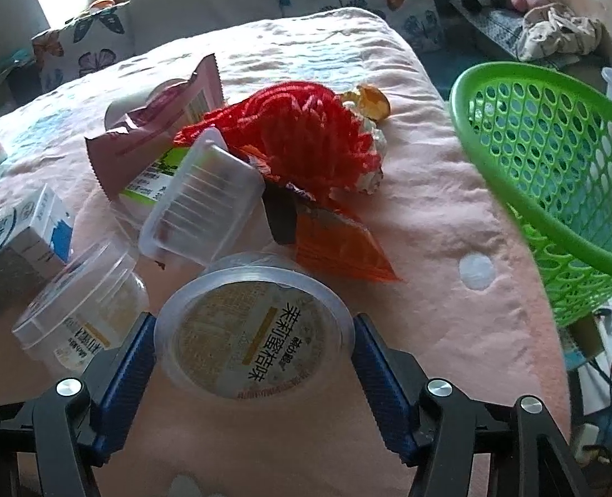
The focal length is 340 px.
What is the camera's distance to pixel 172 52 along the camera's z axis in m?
0.501

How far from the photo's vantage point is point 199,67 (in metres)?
0.220

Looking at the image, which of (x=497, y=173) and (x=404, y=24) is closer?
(x=497, y=173)

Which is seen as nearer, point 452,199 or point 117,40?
point 452,199

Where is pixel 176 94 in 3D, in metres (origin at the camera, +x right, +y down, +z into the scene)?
(-0.088, -0.107, 0.208)

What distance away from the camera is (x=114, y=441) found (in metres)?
0.063

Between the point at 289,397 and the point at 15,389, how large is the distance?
0.606ft

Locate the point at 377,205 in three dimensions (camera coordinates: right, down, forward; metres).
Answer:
(0.045, -0.026, 0.209)

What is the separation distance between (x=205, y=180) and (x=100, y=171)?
11.9 centimetres

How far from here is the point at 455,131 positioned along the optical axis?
0.237 metres

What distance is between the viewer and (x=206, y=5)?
94.2 cm

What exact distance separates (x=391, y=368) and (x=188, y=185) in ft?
0.309

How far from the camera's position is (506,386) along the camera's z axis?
0.131m

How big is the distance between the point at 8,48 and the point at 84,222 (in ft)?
6.098

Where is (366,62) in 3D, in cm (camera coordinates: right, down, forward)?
(7.5, -20.8, 34.6)

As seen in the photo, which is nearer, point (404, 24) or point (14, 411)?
point (14, 411)

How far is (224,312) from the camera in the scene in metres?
0.110

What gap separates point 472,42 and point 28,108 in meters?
1.469

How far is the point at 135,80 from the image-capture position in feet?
1.471

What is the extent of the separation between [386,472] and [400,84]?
0.316 metres

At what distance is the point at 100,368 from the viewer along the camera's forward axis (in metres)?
0.077

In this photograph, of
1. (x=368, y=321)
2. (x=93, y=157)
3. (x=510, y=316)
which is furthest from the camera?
(x=93, y=157)

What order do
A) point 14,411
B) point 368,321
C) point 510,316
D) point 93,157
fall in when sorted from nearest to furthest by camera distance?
1. point 14,411
2. point 368,321
3. point 510,316
4. point 93,157
